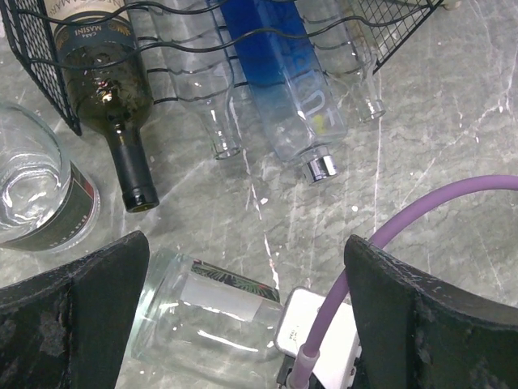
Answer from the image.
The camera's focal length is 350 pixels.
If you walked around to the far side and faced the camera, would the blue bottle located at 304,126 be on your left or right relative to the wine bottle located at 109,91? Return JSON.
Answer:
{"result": "left"}
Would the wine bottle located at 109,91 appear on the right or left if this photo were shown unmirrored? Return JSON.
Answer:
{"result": "left"}
